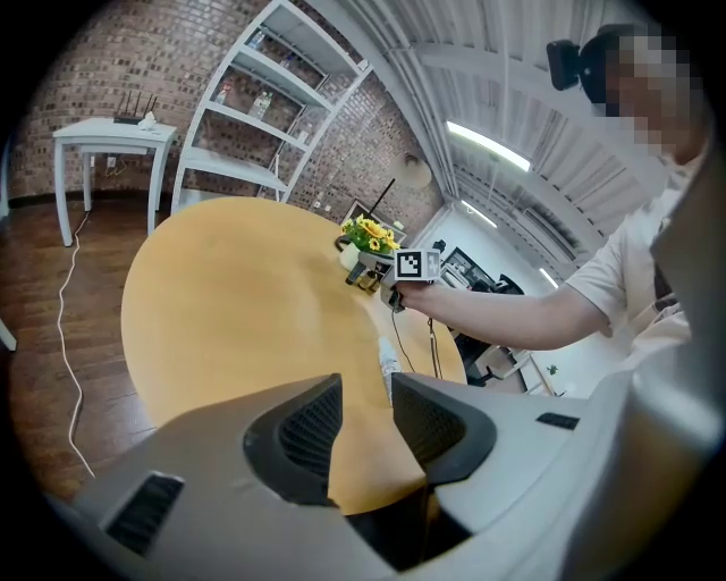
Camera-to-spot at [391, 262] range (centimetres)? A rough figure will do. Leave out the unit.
37
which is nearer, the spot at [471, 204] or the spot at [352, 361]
spot at [352, 361]
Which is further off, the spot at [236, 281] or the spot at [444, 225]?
spot at [444, 225]
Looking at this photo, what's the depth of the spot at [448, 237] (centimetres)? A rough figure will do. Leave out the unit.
548
